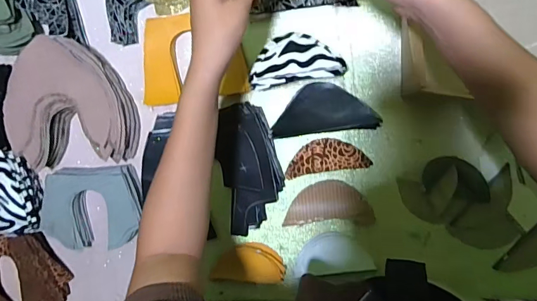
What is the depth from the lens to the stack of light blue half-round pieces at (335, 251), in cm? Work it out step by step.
Edge pixels: (294, 270), (374, 262)
Physical span across the view ≈ 11.6 cm
Span in pixels = sqrt((374 - 294)^2 + (270 - 262)^2) = 80 px
Focal length ≈ 390 px
Depth = focal length * physical span / span in pixels = 390 * 11.6 / 80 = 56.5 cm
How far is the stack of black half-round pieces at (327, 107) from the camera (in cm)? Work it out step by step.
Edge pixels: (271, 130), (382, 119)
Physical span across the view ≈ 15.6 cm
Span in pixels = sqrt((382 - 271)^2 + (130 - 119)^2) = 112 px
Depth = focal length * physical span / span in pixels = 390 * 15.6 / 112 = 54.3 cm
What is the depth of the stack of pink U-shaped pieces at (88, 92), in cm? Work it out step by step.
Edge pixels: (2, 108), (137, 108)
Physical span across the view ≈ 20.1 cm
Span in pixels = 137 - 2 = 135 px
Depth = focal length * physical span / span in pixels = 390 * 20.1 / 135 = 58.1 cm
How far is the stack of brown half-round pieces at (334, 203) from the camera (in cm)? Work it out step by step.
Edge pixels: (283, 219), (375, 218)
Physical span across the view ≈ 13.3 cm
Span in pixels = sqrt((375 - 283)^2 + (219 - 218)^2) = 92 px
Depth = focal length * physical span / span in pixels = 390 * 13.3 / 92 = 56.4 cm
